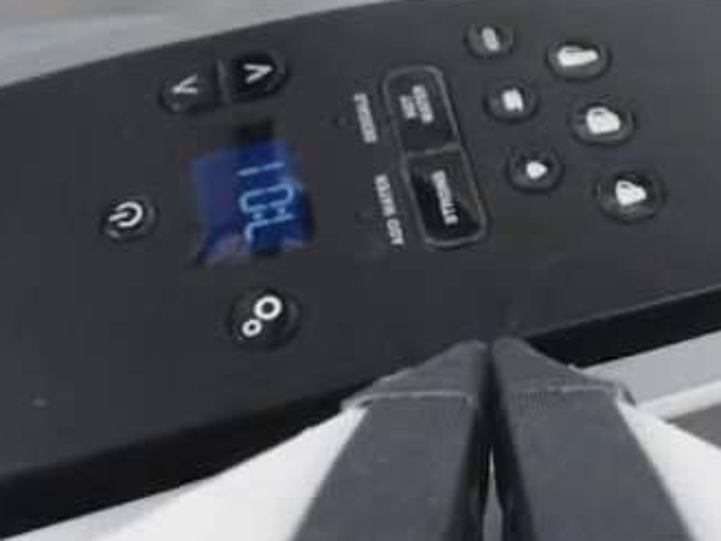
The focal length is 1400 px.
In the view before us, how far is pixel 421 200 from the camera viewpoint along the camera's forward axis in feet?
0.719

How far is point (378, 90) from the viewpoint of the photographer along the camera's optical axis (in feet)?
0.774

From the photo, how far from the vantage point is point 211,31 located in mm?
256

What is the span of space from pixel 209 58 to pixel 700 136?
86 mm

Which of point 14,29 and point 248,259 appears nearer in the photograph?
point 248,259

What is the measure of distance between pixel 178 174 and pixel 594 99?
6.9 cm

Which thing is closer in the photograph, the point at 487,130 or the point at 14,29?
the point at 487,130

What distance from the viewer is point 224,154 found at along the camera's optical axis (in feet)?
0.763

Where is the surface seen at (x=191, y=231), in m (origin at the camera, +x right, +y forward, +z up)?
(-0.026, 0.224, 0.006)

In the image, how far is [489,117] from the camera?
229mm

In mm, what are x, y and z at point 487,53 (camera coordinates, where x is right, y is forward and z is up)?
(22, 238, 37)

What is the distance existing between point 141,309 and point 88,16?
0.276 feet

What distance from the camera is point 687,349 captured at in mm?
205

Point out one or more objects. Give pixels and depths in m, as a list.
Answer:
- glossy control panel (310,215): 0.222 m

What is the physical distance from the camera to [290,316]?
0.210 m

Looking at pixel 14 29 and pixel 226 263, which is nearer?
pixel 226 263

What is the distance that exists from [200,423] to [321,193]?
0.043m

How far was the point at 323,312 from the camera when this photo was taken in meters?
0.210
